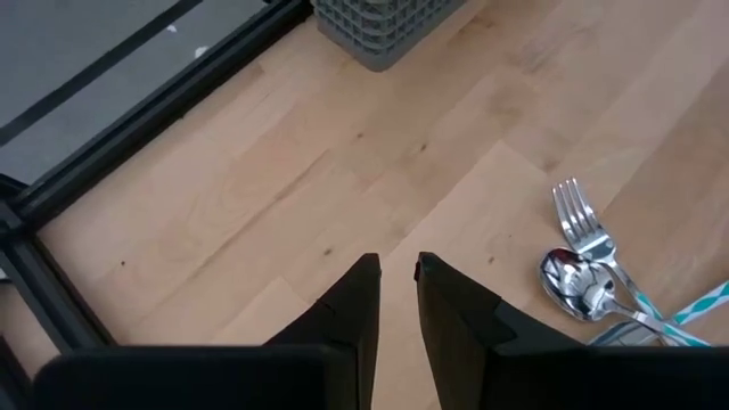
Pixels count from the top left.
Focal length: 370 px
closer one? the spot at pixel <518, 334> / the spot at pixel <557, 42> -> the spot at pixel <518, 334>
How far are the spot at pixel <557, 42> and the spot at pixel <652, 305> from each other? (Unit: m) -> roughly 0.228 metres
Say which is more distant from the camera: the spot at pixel <263, 236> or the spot at pixel <251, 361>. -> the spot at pixel <263, 236>
checking depth order, the spot at pixel <652, 305> or the spot at pixel <448, 370> nearer the camera? -> the spot at pixel <448, 370>
What's the range from the camera to the spot at pixel <668, 290>? (Unit: m) -> roughly 0.254 metres
What's the distance between the spot at pixel <263, 236> and the spot at pixel <448, 370>? (Unit: m) -> roughly 0.219 metres
